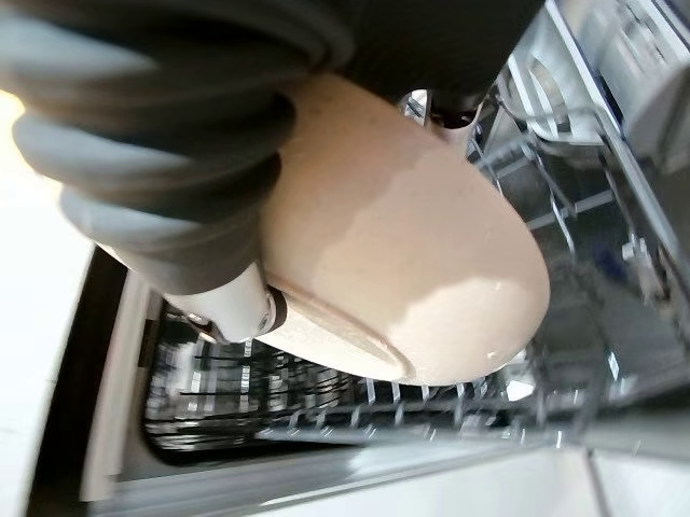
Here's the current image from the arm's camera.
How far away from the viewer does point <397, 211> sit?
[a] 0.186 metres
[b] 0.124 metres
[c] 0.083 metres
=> [c]
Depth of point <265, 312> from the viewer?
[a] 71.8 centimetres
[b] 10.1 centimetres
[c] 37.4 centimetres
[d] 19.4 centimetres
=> [b]
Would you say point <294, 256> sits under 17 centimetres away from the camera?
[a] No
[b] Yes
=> [b]
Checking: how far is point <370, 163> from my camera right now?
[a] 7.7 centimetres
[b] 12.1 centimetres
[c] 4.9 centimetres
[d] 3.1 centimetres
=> [a]
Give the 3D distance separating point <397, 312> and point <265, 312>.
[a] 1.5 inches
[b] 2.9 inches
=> [a]
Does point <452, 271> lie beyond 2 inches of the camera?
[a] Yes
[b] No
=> [a]
